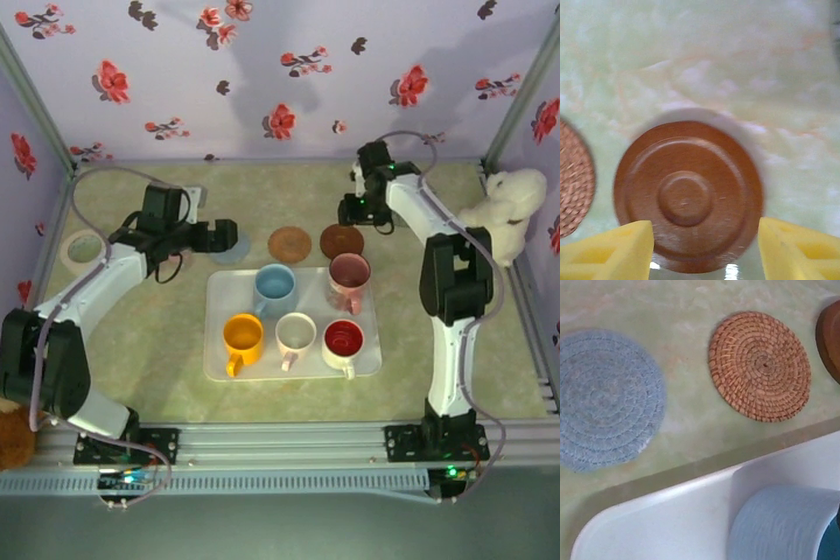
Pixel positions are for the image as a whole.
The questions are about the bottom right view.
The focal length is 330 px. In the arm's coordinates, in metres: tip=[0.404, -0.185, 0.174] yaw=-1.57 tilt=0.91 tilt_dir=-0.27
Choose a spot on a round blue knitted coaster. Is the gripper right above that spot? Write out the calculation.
Round blue knitted coaster: at (593, 399)
Going straight down, the gripper lands at: (604, 492)
Error right in the picture ≈ -0.015 m
Error up in the picture ≈ 0.065 m
Picture right, in the arm's axes = (cos(yaw), sin(yaw)) = (cos(-1.57), sin(-1.57)) = (0.001, -1.000)
Picture up, in the arm's axes = (-sin(yaw), cos(yaw)) = (1.000, 0.001)
Move = error right * picture right + error up * picture up = -0.015 * (0.001, -1.000) + 0.065 * (1.000, 0.001) = (0.065, 0.015) m
New position = tip + move = (0.404, -0.185) + (0.065, 0.015) = (0.469, -0.170) m
Distance to move = sqrt(0.065^2 + 0.015^2) = 0.067 m
Lined up (within 0.02 m)? 0.067 >= 0.02, so no
